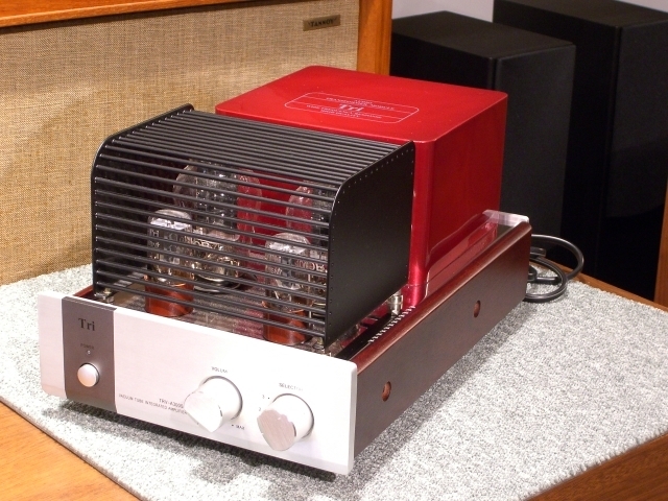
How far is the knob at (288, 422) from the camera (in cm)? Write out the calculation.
Endpoints: (263, 437), (307, 405)
Real span ≈ 3.5 cm
Apparent span = √((307 - 263)² + (437 - 405)²) = 54 px
Focal length ≈ 1540 px
Depth = focal length · real span / apparent span = 1540 · 3.5 / 54 = 99.8 cm
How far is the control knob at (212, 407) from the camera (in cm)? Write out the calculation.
Endpoints: (194, 421), (235, 385)
Real span ≈ 3.5 cm
Apparent span = √((235 - 194)² + (421 - 385)²) = 55 px
Depth = focal length · real span / apparent span = 1540 · 3.5 / 55 = 98.0 cm
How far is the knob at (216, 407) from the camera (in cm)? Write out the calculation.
Endpoints: (194, 421), (235, 385)
Real span ≈ 3.5 cm
Apparent span = √((235 - 194)² + (421 - 385)²) = 55 px
Depth = focal length · real span / apparent span = 1540 · 3.5 / 55 = 98.0 cm
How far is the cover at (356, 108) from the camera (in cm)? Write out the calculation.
Endpoints: (219, 103), (417, 303)
Real span ≈ 21.9 cm
Apparent span = √((417 - 219)² + (303 - 103)²) = 281 px
Depth = focal length · real span / apparent span = 1540 · 21.9 / 281 = 120.0 cm
